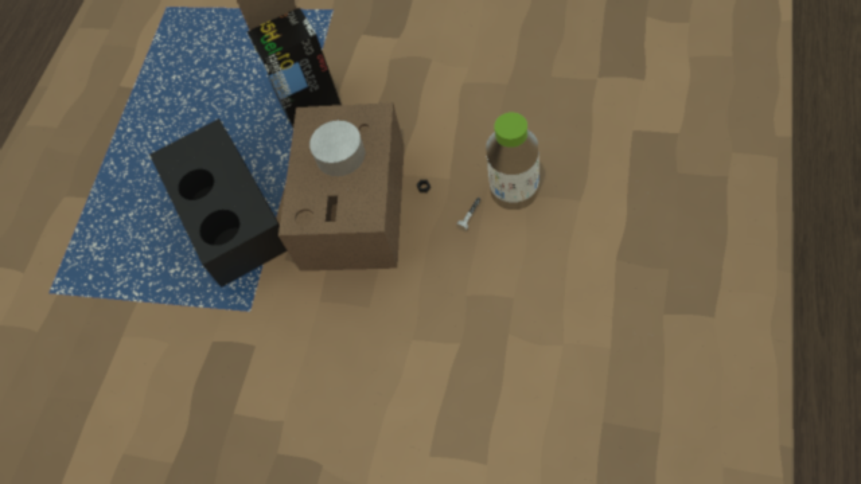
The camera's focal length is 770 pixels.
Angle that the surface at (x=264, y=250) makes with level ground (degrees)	90°
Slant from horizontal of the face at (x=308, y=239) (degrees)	88°
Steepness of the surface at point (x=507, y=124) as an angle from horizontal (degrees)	0°
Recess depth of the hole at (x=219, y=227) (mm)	37 millimeters
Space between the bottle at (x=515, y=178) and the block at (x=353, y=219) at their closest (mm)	93 millimeters
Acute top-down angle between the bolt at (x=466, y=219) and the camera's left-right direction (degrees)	60°
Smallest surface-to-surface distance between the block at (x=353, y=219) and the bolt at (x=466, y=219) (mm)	58 millimeters
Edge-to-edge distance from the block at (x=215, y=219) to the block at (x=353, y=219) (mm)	10 millimeters
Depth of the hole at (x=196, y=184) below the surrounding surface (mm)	35 millimeters
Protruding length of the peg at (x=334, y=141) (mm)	24 millimeters
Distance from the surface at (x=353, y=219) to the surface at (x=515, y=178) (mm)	159 millimeters
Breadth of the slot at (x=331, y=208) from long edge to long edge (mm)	10 millimeters
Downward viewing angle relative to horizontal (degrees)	61°
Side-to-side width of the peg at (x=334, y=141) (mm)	48 millimeters
